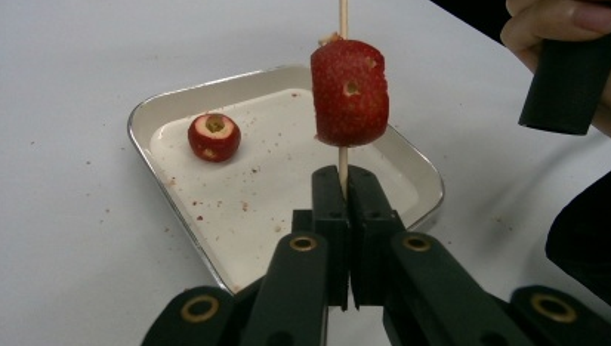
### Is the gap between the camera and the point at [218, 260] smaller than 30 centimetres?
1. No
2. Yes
2

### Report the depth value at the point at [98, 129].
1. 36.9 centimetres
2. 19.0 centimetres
2

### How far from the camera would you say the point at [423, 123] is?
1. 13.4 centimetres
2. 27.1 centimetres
2

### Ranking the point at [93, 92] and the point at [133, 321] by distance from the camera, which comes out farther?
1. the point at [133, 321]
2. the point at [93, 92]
2

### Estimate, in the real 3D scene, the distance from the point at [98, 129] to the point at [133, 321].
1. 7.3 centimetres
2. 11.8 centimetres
2

